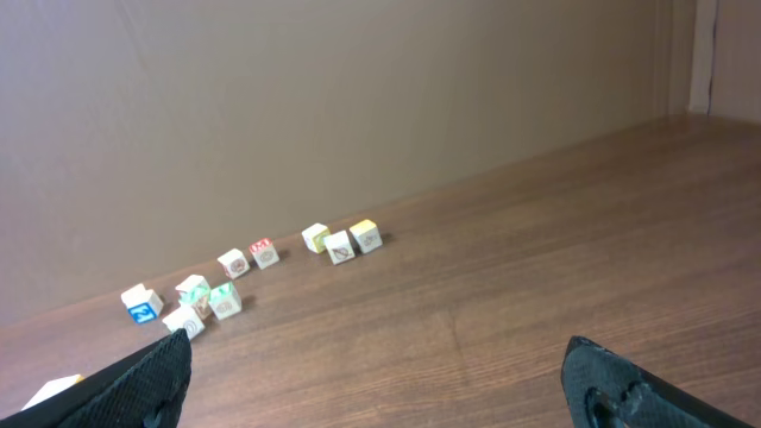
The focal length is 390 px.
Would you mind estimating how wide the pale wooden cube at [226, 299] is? around 0.034 meters
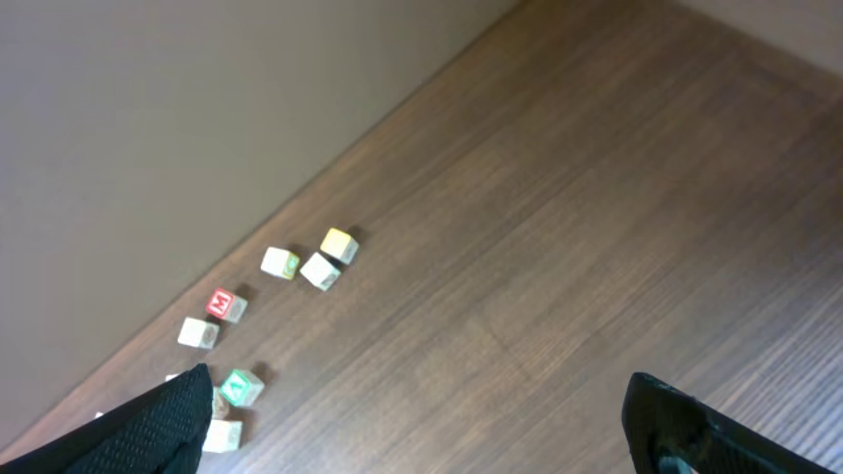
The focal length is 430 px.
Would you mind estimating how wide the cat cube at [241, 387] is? around 0.039 meters
